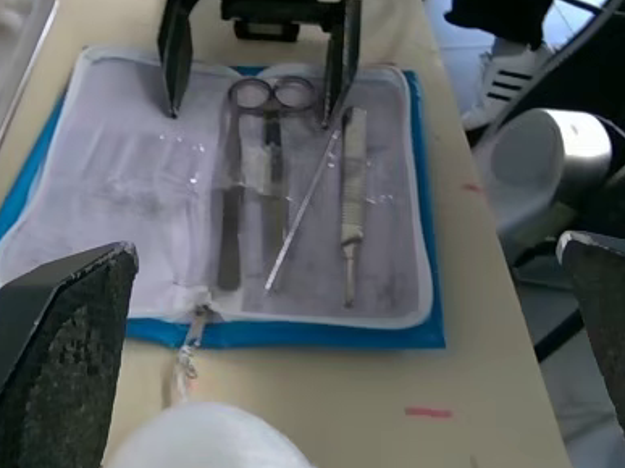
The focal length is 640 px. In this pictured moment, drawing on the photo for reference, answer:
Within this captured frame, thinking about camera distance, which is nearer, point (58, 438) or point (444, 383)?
point (58, 438)

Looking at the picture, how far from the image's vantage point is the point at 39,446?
0.215 feet

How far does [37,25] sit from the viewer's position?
1.090 ft

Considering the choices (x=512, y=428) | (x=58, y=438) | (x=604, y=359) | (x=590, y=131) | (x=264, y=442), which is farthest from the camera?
(x=590, y=131)

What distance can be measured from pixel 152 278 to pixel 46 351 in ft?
0.577

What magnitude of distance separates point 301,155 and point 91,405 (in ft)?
0.713

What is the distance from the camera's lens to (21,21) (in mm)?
355

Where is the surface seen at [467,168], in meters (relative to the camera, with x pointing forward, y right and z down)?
(0.295, 0.072, -0.031)

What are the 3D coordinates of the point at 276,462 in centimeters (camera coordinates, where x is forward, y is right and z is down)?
(17.3, -1.0, 6.1)

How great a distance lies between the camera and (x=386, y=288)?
0.244 metres

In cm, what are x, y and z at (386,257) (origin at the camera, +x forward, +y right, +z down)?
(25.4, 2.9, 0.9)

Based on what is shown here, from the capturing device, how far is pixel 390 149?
0.964 ft

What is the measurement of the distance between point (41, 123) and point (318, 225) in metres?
0.151

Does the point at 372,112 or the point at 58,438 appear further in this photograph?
the point at 372,112

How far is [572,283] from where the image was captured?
105 mm

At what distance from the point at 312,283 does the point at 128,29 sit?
204mm

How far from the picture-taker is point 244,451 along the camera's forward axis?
17.2 centimetres

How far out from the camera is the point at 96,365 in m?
0.083

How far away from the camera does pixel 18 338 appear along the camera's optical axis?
0.066m

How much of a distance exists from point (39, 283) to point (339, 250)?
7.28 inches

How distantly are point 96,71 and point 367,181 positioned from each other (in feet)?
0.503

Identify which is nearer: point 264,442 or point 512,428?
point 264,442

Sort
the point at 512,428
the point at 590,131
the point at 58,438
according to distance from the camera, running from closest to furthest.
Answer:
the point at 58,438, the point at 512,428, the point at 590,131
